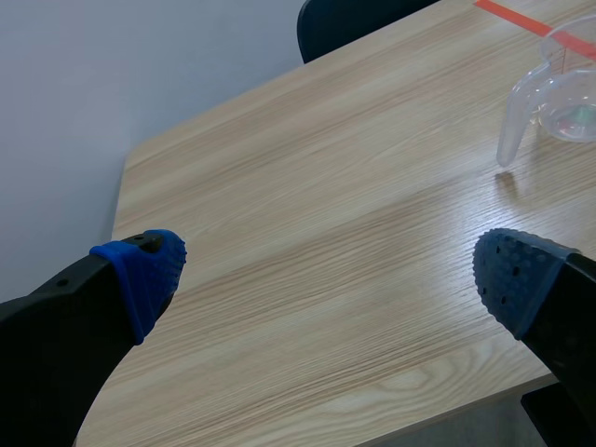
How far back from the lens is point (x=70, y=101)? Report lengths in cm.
56.9cm

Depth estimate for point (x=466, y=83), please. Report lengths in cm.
46.6cm

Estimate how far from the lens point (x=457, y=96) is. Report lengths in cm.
45.6cm

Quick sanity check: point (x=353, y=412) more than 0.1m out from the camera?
yes

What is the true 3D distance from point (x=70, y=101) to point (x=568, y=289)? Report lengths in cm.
68.2cm

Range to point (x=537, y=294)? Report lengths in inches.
3.3in

